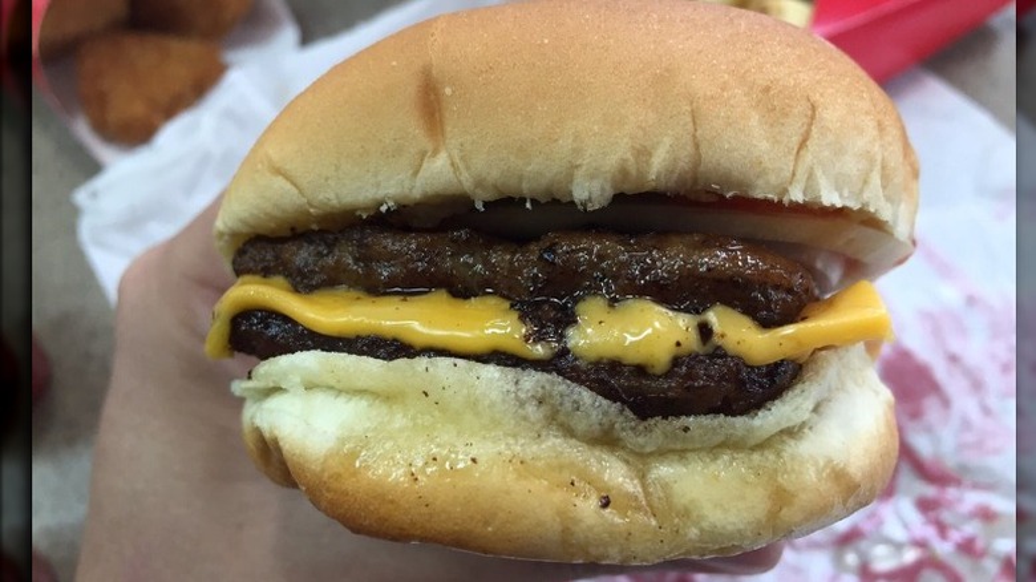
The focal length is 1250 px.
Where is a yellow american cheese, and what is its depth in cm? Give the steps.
Position in the image: (583, 340)
Edges: (217, 314), (886, 335)
Size in the image = sqrt((886 - 217)^2 + (335 - 314)^2) = 669 px
Real size: about 9.8 cm
Distance from the camera = focal length * real size / size in the image = 1250 * 9.8 / 669 = 18.3 cm
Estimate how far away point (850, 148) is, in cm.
18.1
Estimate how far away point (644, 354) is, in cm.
17.9
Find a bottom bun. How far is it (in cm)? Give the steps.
Position in the image: (563, 459)
Edges: (245, 437), (887, 475)
Size in the image = sqrt((887 - 245)^2 + (475 - 437)^2) = 643 px
Real size: about 9.3 cm
Distance from the camera = focal length * real size / size in the image = 1250 * 9.3 / 643 = 18.1 cm
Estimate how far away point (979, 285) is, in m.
0.31
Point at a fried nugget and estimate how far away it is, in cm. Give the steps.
Position in the image: (142, 80)
Edges: (80, 97), (221, 59)
Size in the image = sqrt((221 - 80)^2 + (97 - 59)^2) = 146 px
Real size: about 4.1 cm
Distance from the camera = focal length * real size / size in the image = 1250 * 4.1 / 146 = 35.1 cm
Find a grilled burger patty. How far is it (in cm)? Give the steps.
Position in the image: (549, 299)
Edges: (234, 267), (796, 319)
Size in the image = sqrt((796 - 234)^2 + (319 - 267)^2) = 564 px
Real size: about 8.3 cm
Distance from the camera = focal length * real size / size in the image = 1250 * 8.3 / 564 = 18.4 cm
